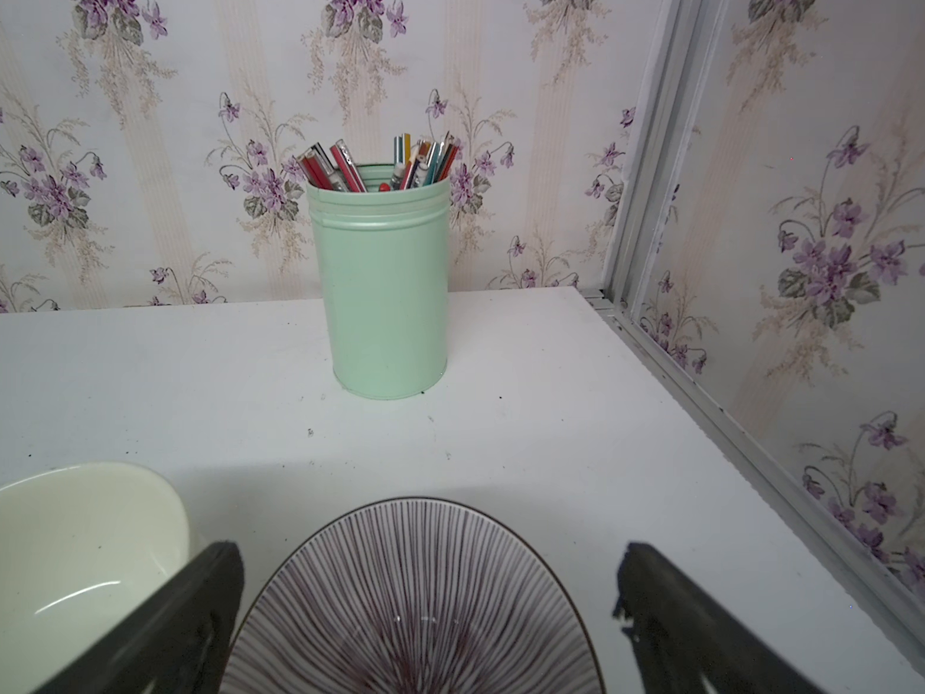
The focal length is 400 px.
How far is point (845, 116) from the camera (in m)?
0.280
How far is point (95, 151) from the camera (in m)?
0.421
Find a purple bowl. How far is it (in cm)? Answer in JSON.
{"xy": [416, 611], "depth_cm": 16.7}
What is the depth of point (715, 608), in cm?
7.3
